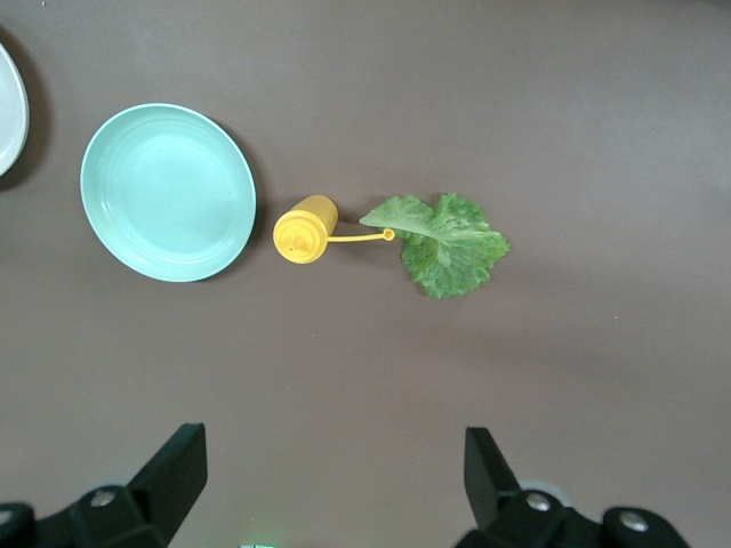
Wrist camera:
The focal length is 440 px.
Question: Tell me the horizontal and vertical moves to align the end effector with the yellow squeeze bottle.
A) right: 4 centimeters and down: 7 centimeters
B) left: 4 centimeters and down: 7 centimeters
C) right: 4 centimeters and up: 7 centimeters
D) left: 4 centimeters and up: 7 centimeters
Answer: D

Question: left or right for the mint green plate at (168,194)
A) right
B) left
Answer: B

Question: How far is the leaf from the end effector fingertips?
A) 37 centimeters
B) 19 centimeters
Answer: A

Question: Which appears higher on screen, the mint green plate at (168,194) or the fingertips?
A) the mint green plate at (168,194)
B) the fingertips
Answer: A

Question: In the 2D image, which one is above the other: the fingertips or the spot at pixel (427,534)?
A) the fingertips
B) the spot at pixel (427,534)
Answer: A

